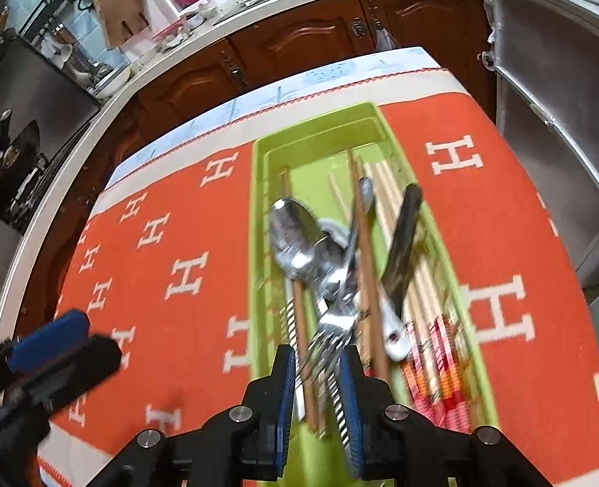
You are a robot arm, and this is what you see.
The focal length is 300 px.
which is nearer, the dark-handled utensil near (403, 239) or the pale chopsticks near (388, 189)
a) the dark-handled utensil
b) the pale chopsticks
a

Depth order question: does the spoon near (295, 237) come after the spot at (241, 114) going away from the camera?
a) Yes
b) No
b

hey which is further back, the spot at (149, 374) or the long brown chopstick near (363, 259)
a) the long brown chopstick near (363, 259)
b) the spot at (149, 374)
b

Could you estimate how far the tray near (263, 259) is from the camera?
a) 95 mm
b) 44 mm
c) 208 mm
c

